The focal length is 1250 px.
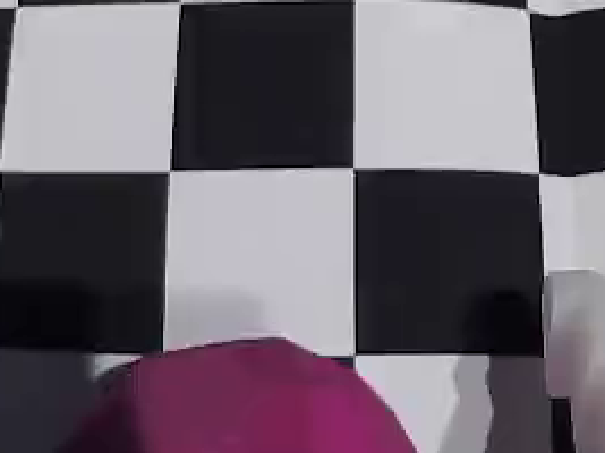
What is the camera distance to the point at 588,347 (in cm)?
10.3

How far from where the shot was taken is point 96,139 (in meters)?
0.135

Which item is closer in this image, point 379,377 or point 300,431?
point 300,431

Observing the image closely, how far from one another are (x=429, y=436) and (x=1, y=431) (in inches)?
1.78

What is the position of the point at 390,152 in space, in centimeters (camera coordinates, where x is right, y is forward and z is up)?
(0.9, 13.3, 0.8)

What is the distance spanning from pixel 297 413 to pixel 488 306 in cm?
3.7

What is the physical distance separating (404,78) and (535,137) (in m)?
0.016

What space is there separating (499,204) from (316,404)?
0.139 feet

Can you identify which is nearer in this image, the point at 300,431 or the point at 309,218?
the point at 300,431

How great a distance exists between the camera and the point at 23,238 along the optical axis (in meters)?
0.133

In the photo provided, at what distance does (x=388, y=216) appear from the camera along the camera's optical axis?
0.130 meters

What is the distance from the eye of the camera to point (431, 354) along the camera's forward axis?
126mm

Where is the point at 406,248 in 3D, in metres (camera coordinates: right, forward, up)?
(0.011, 0.129, -0.002)

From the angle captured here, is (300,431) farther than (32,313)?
No

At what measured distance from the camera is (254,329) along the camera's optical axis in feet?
0.418

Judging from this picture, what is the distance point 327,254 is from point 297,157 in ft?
0.037

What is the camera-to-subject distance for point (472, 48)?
5.37 inches

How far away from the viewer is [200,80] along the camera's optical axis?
137 millimetres

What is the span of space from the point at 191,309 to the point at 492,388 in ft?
0.105

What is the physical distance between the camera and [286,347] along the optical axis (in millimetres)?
103

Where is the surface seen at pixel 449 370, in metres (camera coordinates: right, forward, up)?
(0.015, 0.125, -0.015)
